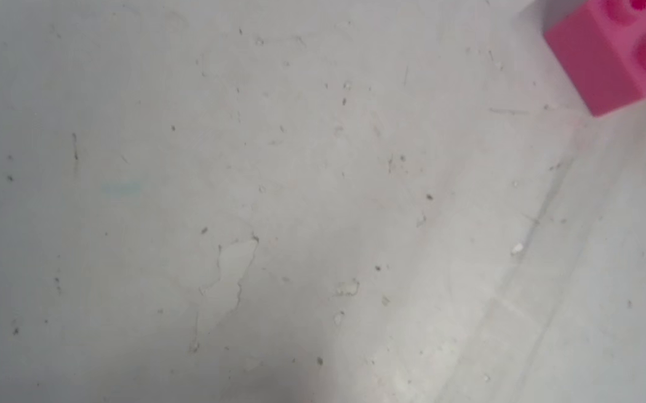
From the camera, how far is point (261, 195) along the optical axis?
135 millimetres

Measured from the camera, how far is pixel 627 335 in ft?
0.481

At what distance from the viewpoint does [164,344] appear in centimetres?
12.6

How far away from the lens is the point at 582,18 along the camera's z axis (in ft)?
0.457

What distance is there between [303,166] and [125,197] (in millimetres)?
59

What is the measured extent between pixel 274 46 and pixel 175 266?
0.074 metres

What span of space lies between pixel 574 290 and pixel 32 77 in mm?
188

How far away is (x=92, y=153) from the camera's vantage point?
0.423 feet

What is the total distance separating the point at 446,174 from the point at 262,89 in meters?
0.065

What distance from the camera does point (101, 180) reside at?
0.128m

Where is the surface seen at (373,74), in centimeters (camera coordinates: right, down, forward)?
(1.5, -3.8, 14.4)

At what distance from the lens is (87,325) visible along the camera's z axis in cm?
12.3

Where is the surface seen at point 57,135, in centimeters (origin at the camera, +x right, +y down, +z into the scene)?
(-8.6, -2.0, 12.8)

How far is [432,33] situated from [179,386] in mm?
135

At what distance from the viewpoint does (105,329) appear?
123mm

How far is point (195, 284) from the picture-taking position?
129mm

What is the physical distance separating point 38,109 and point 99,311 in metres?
0.064

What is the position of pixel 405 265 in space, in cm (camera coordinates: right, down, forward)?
(2.6, 2.0, 13.9)

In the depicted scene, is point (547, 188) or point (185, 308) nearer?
point (185, 308)

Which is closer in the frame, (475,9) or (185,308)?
(185,308)
